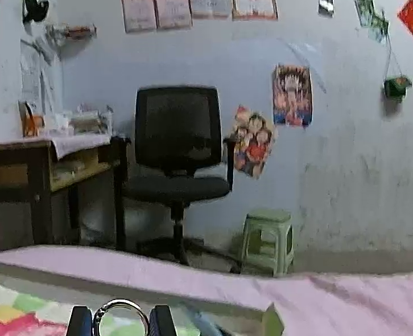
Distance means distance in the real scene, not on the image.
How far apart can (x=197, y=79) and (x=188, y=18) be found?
39.3 centimetres

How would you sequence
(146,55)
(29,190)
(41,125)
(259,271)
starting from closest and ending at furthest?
(29,190) < (41,125) < (259,271) < (146,55)

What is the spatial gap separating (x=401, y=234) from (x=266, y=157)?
44.93 inches

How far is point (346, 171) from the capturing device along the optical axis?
6.953ft

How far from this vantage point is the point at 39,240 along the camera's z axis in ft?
3.002

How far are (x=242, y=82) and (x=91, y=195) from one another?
114.3cm

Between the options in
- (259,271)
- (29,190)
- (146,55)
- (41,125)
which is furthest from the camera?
(146,55)

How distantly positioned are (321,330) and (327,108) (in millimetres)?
1929

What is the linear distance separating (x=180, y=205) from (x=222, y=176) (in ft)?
1.325

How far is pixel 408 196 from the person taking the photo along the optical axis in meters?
2.142

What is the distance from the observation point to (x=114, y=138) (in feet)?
5.256

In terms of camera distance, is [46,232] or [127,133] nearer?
[46,232]

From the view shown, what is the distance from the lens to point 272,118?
2081 millimetres

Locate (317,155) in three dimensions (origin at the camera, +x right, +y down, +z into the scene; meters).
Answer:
(0.696, -0.093, 2.107)

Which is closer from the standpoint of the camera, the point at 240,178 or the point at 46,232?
the point at 46,232

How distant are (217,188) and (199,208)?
22.28 inches

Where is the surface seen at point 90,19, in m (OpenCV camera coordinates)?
(-0.666, -0.959, 1.985)

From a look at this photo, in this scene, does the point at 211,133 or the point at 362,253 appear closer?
the point at 211,133

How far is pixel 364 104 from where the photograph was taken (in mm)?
2087

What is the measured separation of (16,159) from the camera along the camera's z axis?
89.0 cm

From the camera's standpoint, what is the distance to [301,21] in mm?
2039

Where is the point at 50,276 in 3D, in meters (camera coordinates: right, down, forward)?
(-0.166, 0.116, 0.337)

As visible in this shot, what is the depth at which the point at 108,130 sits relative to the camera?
1.877m
